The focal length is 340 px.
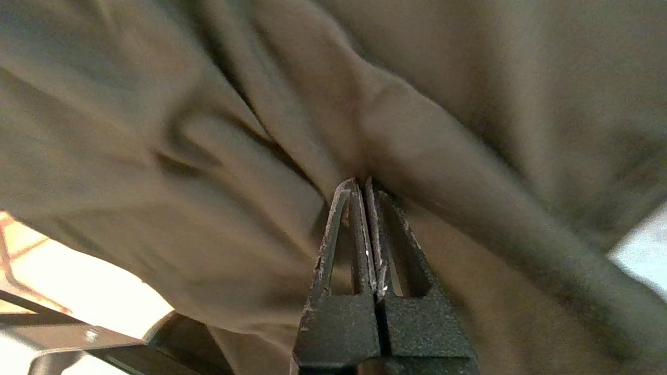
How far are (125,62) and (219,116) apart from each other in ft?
0.158

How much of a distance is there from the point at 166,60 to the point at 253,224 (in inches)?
3.01

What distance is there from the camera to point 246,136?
14.0cm

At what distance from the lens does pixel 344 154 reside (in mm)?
131

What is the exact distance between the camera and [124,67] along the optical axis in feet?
0.470

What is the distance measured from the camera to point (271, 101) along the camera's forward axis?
0.427 ft

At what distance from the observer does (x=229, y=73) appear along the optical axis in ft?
0.441

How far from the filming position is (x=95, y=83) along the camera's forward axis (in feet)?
0.473

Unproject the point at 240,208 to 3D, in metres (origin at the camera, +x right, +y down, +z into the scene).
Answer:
(-0.042, 0.009, 0.148)

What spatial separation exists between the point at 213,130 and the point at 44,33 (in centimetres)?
8.8

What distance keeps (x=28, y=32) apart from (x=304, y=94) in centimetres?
12.5

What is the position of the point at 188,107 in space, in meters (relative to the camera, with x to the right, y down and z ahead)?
(-0.061, -0.034, 0.138)

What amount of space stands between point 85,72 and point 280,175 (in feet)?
0.321

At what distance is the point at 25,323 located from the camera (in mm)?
316

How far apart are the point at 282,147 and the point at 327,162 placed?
0.76 inches

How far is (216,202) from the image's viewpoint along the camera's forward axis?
149mm

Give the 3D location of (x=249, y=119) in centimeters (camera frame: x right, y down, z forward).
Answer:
(-3.5, -2.8, 13.7)

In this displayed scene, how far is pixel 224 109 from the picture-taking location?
0.452 feet
